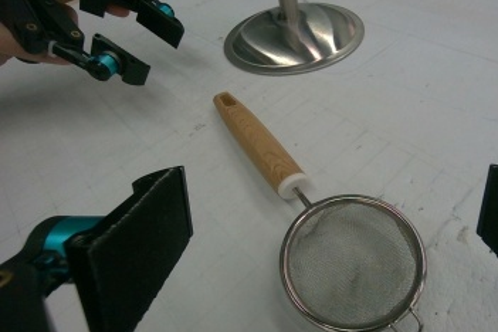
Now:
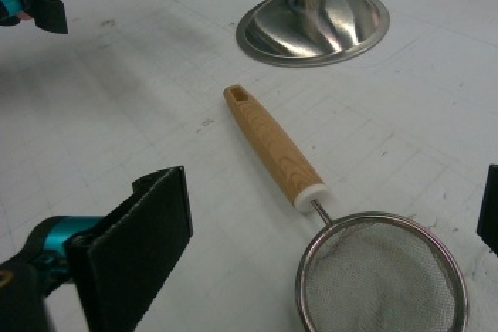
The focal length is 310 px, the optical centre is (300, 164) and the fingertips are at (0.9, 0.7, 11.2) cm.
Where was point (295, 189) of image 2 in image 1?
[278, 178]
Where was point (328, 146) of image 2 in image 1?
[309, 143]
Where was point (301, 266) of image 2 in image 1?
[284, 243]
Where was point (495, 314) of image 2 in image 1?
[454, 276]
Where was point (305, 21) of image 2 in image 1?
[288, 34]
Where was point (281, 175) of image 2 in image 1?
[266, 167]
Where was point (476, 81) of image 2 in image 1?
[440, 81]
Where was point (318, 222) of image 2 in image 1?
[300, 207]
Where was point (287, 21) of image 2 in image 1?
[271, 34]
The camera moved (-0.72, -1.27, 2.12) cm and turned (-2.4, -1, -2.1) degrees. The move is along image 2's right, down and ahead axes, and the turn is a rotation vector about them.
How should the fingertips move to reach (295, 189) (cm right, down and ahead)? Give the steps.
Same point in image 1: (278, 178)
Lens distortion: small
With the camera's turn undone = (278, 178) rotated by (2.4, 1, 2.1) degrees = (283, 164)
Parallax in y = 164 - 189 = -25 px
Pixels from centre = 164 - 164 = 0 px
Depth = (focal length * move down - pixels from centre * move ahead) / parallax = (310 * (-1.27) - 0 * 2.12) / (-25) = (-393.7 - 0) / (-25) = -393.7 / (-25) = 15.7 cm
Right of the camera = (x - centre x) * depth / focal length = (295 - 300) * 15.7 / 310 = -0.3 cm
Down from the camera = (y - centre y) * depth / focal length = (189 - 164) * 15.7 / 310 = 1.3 cm
Offset = (right, down, depth) - fingertips = (-0.3, 1.3, 15.7) - (0.9, 0.7, 11.2) = (-1.2, 0.6, 4.5) cm
Between the fingers? no
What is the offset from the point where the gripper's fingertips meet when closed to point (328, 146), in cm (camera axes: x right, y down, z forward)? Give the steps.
Same point in image 1: (309, 143)
Lens distortion: small
With the camera's turn undone = (309, 143) rotated by (2.4, 1, 2.1) degrees = (315, 130)
Parallax in y = 130 - 146 = -16 px
Pixels from centre = 130 - 164 = -34 px
Depth = (focal length * move down - pixels from centre * move ahead) / parallax = (310 * (-1.27) - (-34) * 2.12) / (-16) = (-393.7 - (-72.08)) / (-16) = -321.62 / (-16) = 20.1 cm
Right of the camera = (x - centre x) * depth / focal length = (328 - 300) * 20.1 / 310 = 1.8 cm
Down from the camera = (y - centre y) * depth / focal length = (146 - 164) * 20.1 / 310 = -1.2 cm
Offset = (right, down, depth) - fingertips = (1.8, -1.2, 20.1) - (0.9, 0.7, 11.2) = (0.9, -1.9, 8.9) cm
Between the fingers? no
